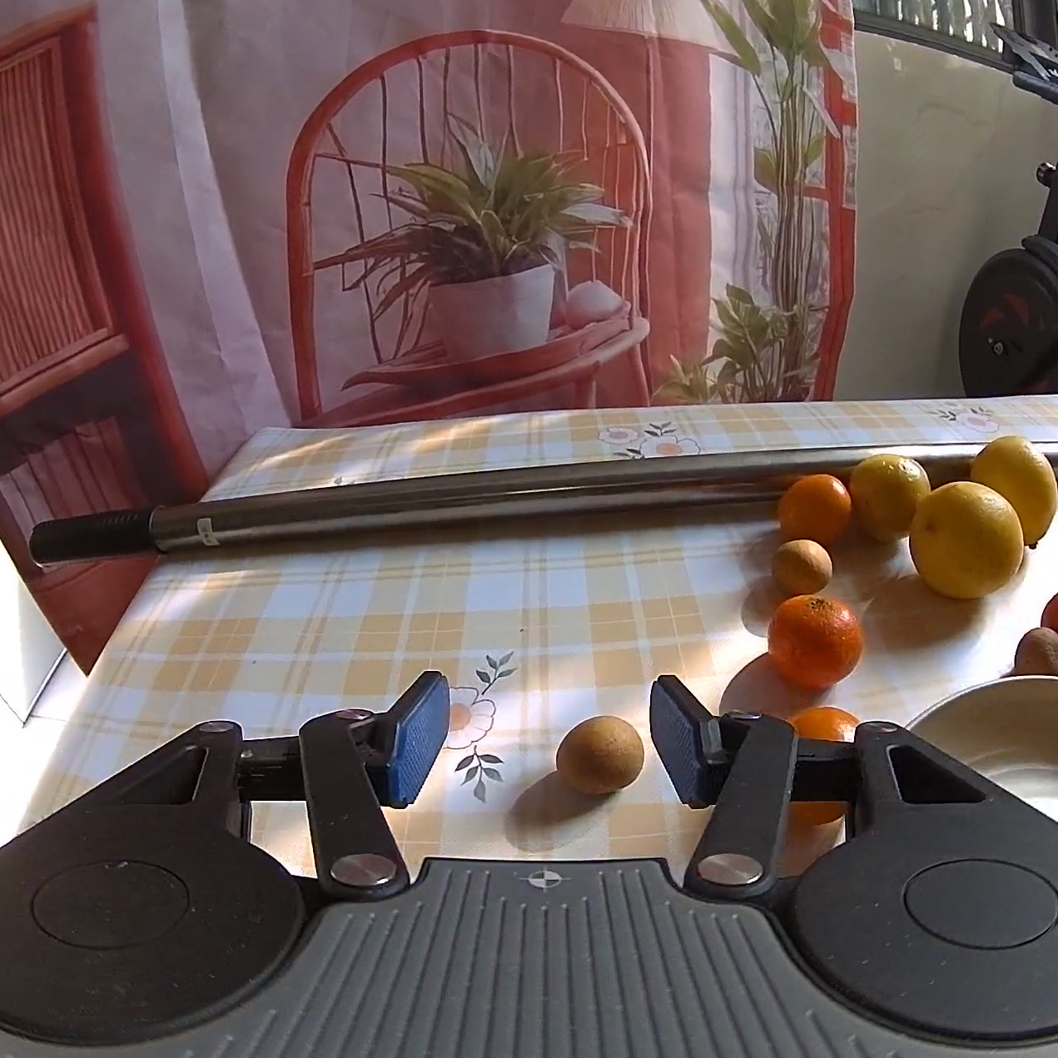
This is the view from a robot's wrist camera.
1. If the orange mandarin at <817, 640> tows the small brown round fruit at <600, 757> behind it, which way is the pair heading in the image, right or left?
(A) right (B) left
A
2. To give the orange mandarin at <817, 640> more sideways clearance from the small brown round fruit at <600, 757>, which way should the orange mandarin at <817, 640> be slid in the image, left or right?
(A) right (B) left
A
